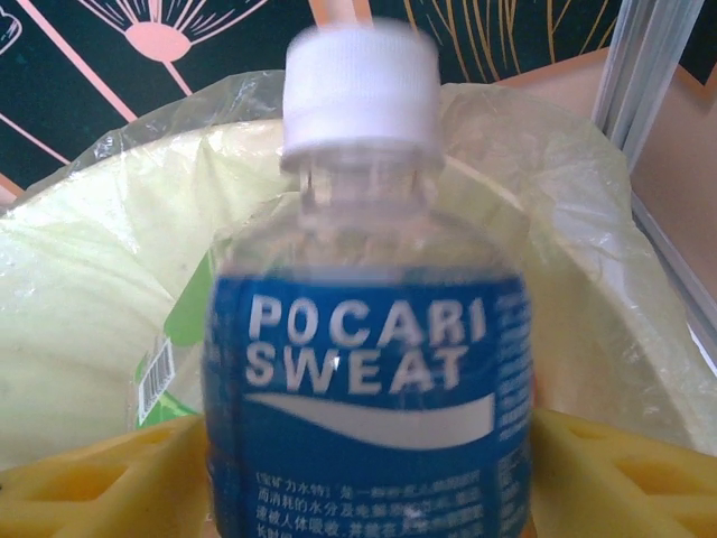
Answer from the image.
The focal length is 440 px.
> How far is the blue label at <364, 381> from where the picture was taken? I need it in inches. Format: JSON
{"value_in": 2.5}
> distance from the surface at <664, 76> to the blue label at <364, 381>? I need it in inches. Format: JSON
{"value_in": 18.2}
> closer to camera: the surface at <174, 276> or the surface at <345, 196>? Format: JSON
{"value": "surface at <345, 196>"}
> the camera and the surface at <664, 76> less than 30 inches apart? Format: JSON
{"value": true}
